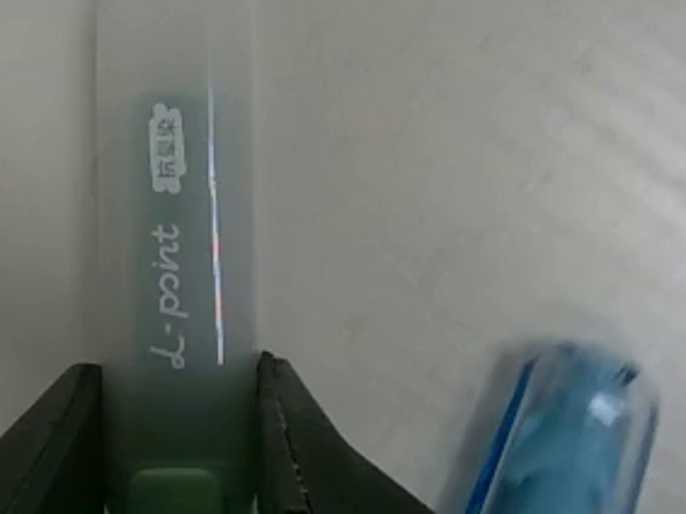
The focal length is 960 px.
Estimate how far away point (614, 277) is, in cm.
14.0
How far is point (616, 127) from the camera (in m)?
0.140
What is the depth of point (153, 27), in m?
0.139
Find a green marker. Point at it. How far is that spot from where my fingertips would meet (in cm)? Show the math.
Where the fingertips would meet: pixel (184, 383), depth ≈ 14.9 cm
Green marker: pixel (173, 47), depth ≈ 13.9 cm
Ahead = object depth - fingertip depth = 13.9 - 14.9 = -1.0 cm
Right of the fingertips ≈ -0.1 cm
Down from the fingertips ≈ -5.0 cm
Straight-line distance = sqrt(ahead^2 + right^2 + down^2) = sqrt((-1.0)^2 + (-0.1)^2 + (-5.0)^2) = 5.1 cm
